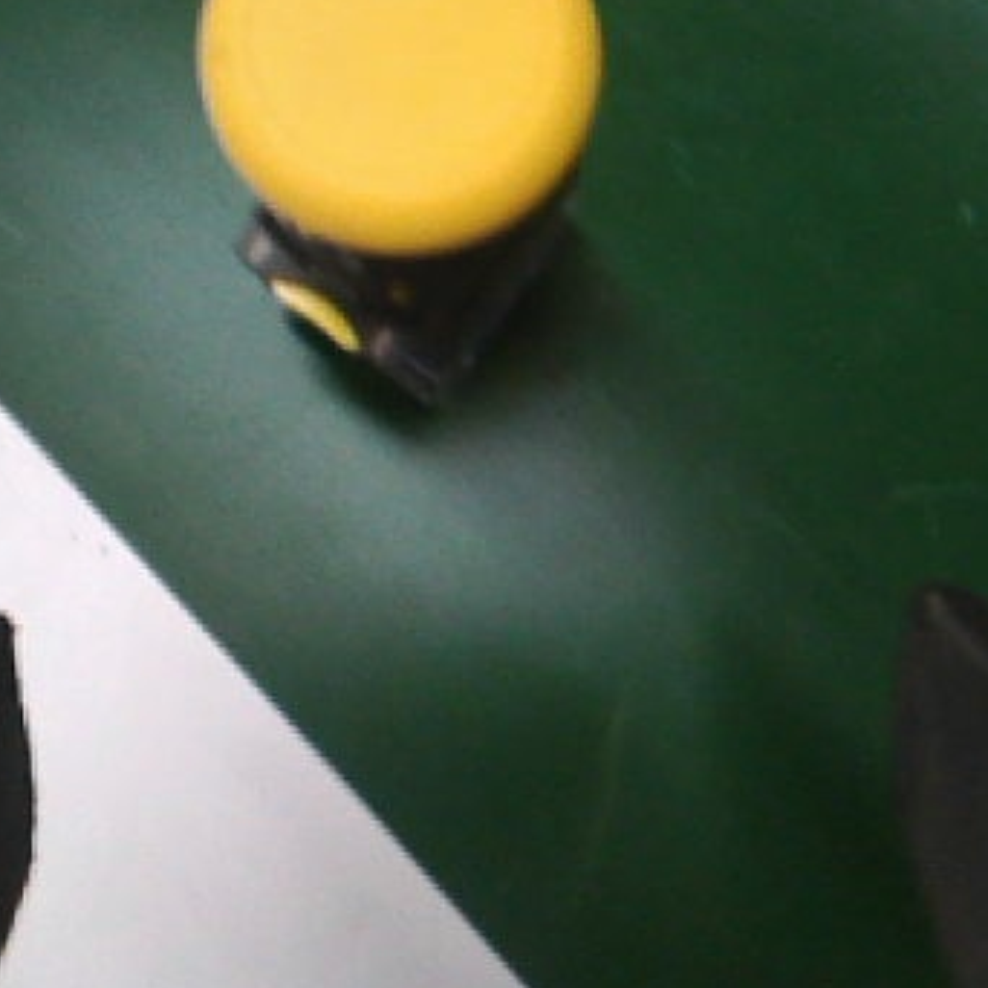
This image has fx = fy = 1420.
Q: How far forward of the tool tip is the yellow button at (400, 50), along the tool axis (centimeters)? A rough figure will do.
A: 2
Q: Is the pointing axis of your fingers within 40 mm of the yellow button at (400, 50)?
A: No
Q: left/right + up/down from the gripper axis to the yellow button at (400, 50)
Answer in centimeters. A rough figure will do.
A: left by 1, up by 5
